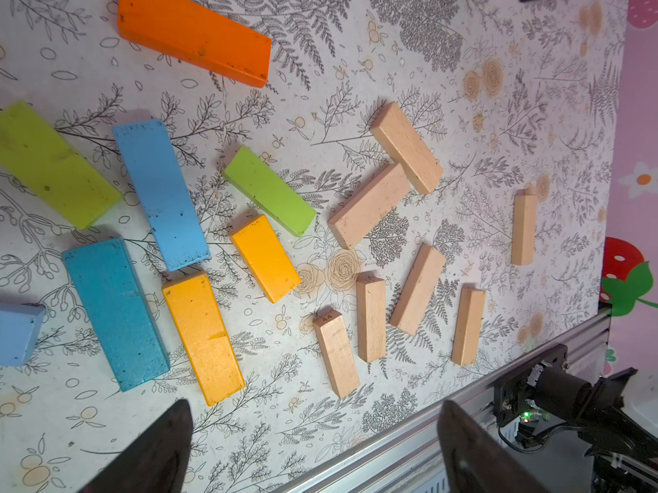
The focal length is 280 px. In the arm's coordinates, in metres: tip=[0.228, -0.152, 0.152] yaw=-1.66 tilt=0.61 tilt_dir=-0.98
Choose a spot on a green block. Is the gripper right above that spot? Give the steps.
Green block: at (16, 138)
Going straight down, the gripper lands at: (230, 304)
Error right in the image ≈ -0.107 m
Error up in the image ≈ 0.102 m
Image right, in the arm's axes = (cos(yaw), sin(yaw)) = (cos(-1.66), sin(-1.66)) = (-0.089, -0.996)
Image up, in the arm's axes = (-sin(yaw), cos(yaw)) = (0.996, -0.089)
Move = error right · image right + error up · image up = -0.107 · (-0.089, -0.996) + 0.102 · (0.996, -0.089) = (0.111, 0.097) m
Target = tip + move = (0.228, -0.152) + (0.111, 0.097) = (0.339, -0.055) m
Distance to move = √(0.111² + 0.097²) = 0.147 m
Lined up (within 0.02 m)? 0.147 ≥ 0.02, so no
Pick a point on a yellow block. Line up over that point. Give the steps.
Yellow block: at (190, 292)
Going straight down, the gripper lands at: (230, 304)
Error right in the image ≈ -0.029 m
Error up in the image ≈ 0.014 m
Image right, in the arm's axes = (cos(yaw), sin(yaw)) = (cos(-1.66), sin(-1.66)) = (-0.089, -0.996)
Image up, in the arm's axes = (-sin(yaw), cos(yaw)) = (0.996, -0.089)
Move = error right · image right + error up · image up = -0.029 · (-0.089, -0.996) + 0.014 · (0.996, -0.089) = (0.017, 0.028) m
Target = tip + move = (0.228, -0.152) + (0.017, 0.028) = (0.245, -0.124) m
Distance to move = √(0.017² + 0.028²) = 0.033 m
Lined up before the move (within 0.02 m)? 0.033 ≥ 0.02, so no
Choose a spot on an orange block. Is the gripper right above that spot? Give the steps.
Orange block: at (165, 22)
Going straight down, the gripper lands at: (230, 304)
Error right in the image ≈ -0.037 m
Error up in the image ≈ 0.172 m
Image right, in the arm's axes = (cos(yaw), sin(yaw)) = (cos(-1.66), sin(-1.66)) = (-0.089, -0.996)
Image up, in the arm's axes = (-sin(yaw), cos(yaw)) = (0.996, -0.089)
Move = error right · image right + error up · image up = -0.037 · (-0.089, -0.996) + 0.172 · (0.996, -0.089) = (0.175, 0.022) m
Target = tip + move = (0.228, -0.152) + (0.175, 0.022) = (0.403, -0.130) m
Distance to move = √(0.175² + 0.022²) = 0.176 m
Lined up (within 0.02 m)? 0.176 ≥ 0.02, so no
